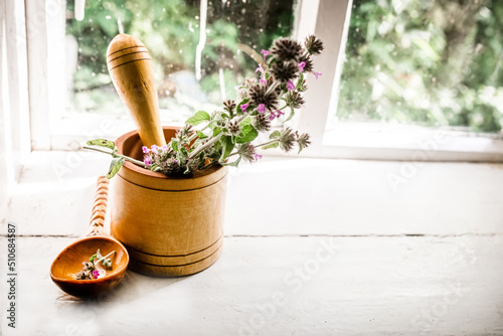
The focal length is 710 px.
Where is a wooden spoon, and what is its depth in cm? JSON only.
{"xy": [88, 249], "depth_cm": 58.9}
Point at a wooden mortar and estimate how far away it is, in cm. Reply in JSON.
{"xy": [167, 214], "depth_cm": 56.8}
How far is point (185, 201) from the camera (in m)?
0.567
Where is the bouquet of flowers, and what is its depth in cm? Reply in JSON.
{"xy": [237, 118], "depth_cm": 54.3}
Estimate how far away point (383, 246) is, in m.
0.700
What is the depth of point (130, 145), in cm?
62.0
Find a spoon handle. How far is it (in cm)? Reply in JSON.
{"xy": [99, 207], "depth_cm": 64.3}
